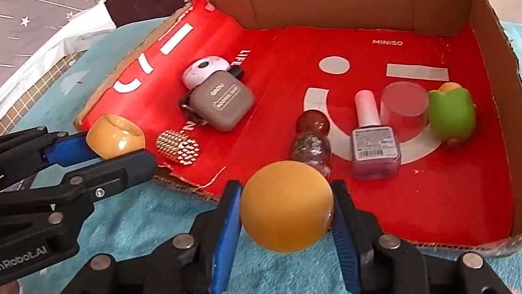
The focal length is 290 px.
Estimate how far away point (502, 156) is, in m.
0.153
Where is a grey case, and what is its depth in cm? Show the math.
Position in the image: (221, 104)
Opposite edges: (202, 121), (238, 80)
Apparent size = √((238 - 202)² + (121 - 80)²) = 55 px
Physical size ≈ 5.0 cm
Distance from the camera = focal length × physical size / apparent size = 290 × 5.0 / 55 = 26.4 cm
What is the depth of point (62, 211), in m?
0.089
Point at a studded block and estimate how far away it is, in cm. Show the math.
Position in the image: (179, 148)
Opposite edges: (170, 161), (185, 131)
Apparent size = √((185 - 170)² + (161 - 131)²) = 34 px
Physical size ≈ 2.8 cm
Distance from the camera = focal length × physical size / apparent size = 290 × 2.8 / 34 = 23.9 cm
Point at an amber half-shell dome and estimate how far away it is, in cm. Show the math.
Position in the image: (286, 211)
Opposite edges: (241, 195), (331, 218)
Apparent size = √((331 - 241)² + (218 - 195)²) = 93 px
Physical size ≈ 3.6 cm
Distance from the camera = focal length × physical size / apparent size = 290 × 3.6 / 93 = 11.2 cm
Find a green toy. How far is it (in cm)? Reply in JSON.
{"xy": [452, 113], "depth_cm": 18.4}
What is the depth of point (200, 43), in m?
0.352
